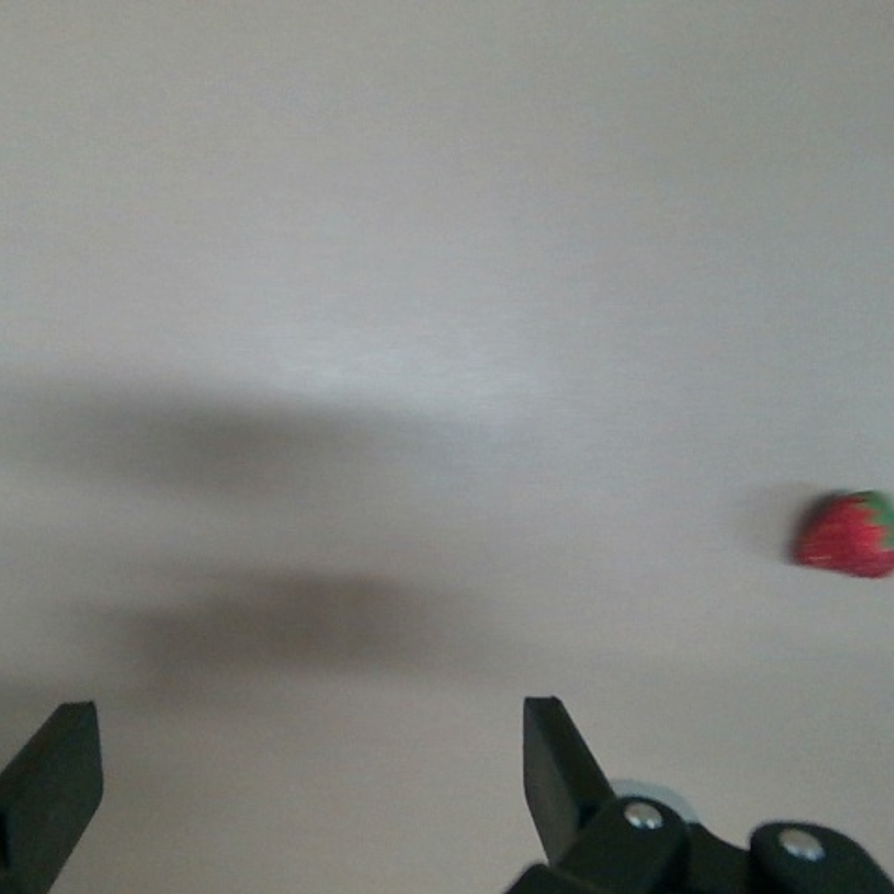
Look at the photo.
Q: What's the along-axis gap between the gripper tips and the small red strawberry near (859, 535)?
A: roughly 3.7 in
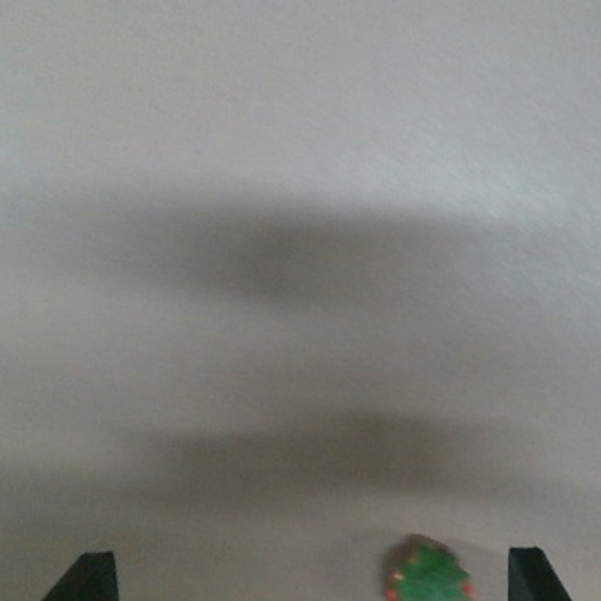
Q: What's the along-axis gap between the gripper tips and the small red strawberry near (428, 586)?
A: roughly 2.8 in
